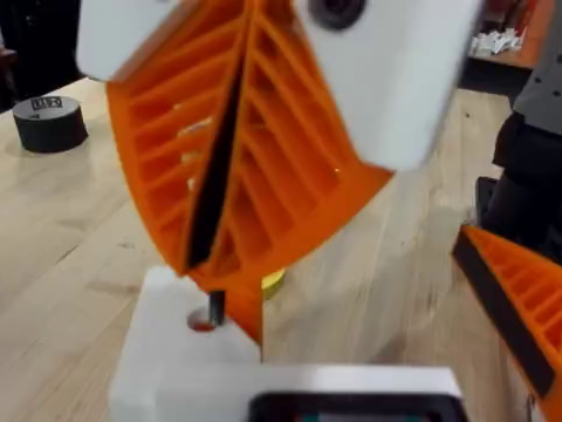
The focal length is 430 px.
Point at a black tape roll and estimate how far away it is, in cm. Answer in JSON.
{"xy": [49, 121], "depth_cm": 55.5}
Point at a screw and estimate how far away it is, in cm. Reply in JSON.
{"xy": [217, 307], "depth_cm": 12.3}
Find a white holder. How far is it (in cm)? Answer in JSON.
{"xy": [162, 351], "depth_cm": 11.3}
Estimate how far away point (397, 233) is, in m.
0.472
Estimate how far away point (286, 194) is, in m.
0.116
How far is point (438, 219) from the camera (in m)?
0.497
